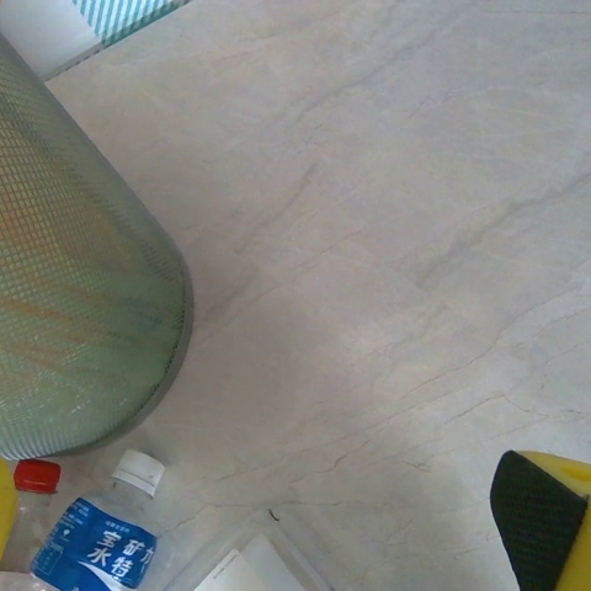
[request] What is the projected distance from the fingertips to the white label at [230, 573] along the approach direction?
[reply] 10.0 cm
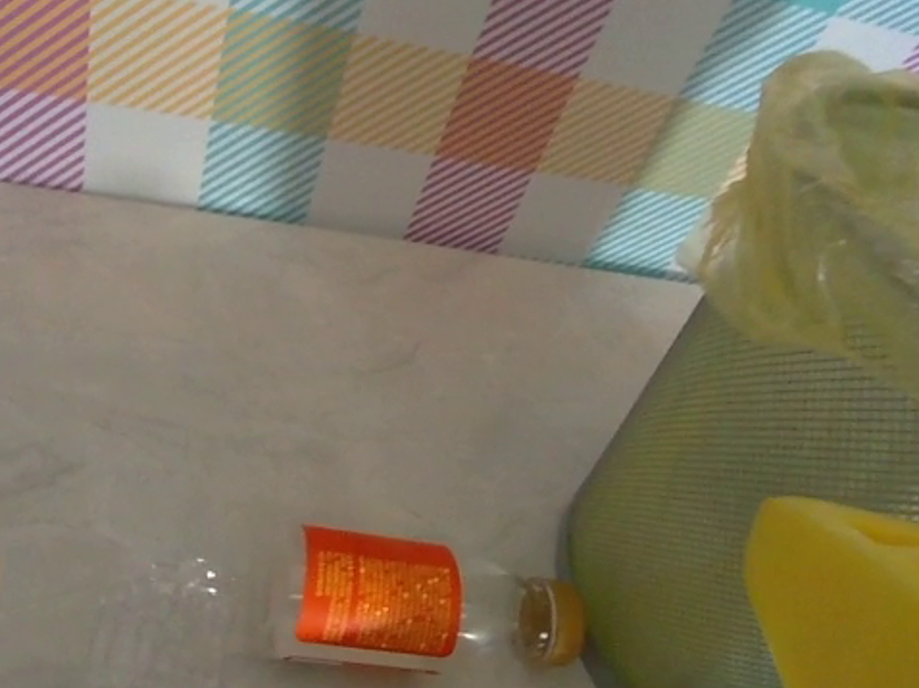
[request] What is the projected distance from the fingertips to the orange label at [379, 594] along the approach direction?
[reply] 16.6 cm
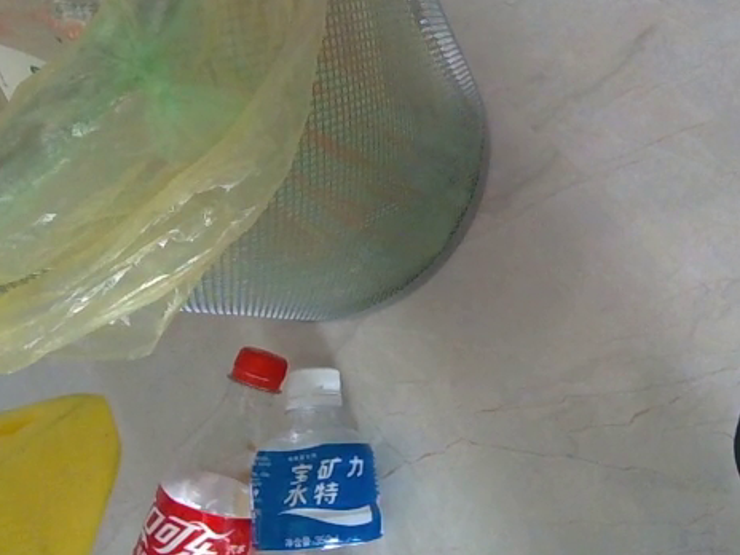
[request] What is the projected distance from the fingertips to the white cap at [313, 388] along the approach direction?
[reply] 19.4 cm
